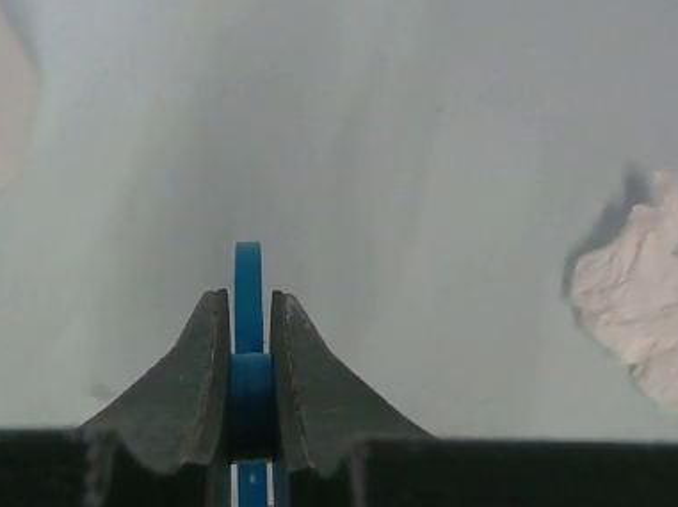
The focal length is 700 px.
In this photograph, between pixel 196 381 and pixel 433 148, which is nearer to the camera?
pixel 196 381

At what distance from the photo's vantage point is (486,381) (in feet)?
1.065

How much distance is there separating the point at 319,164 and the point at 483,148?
0.271 feet

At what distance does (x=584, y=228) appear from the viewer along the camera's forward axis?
34.3 cm

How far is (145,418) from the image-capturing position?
0.269 feet

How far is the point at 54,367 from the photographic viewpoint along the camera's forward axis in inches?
13.30

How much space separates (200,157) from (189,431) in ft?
0.994

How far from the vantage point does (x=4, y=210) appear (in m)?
0.365

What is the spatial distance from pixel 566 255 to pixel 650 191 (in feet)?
0.167

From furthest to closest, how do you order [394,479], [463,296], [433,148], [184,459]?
[433,148], [463,296], [184,459], [394,479]

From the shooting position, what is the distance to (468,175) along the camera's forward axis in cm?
35.4

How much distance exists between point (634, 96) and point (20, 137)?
12.69 inches

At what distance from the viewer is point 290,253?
34.8cm

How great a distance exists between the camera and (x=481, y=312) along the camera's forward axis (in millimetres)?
334

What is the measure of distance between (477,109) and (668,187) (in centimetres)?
9.6

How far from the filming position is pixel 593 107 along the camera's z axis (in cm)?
36.1

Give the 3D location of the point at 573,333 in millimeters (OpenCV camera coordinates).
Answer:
(105, 36, 329)

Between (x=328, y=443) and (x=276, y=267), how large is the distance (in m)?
0.273

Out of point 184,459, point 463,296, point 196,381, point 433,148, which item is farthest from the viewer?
point 433,148

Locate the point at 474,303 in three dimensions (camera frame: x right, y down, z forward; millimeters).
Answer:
(62, 23, 335)

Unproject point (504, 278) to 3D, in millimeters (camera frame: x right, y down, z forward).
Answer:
(77, 11, 338)

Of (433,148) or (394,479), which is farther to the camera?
(433,148)

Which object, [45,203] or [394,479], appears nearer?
[394,479]
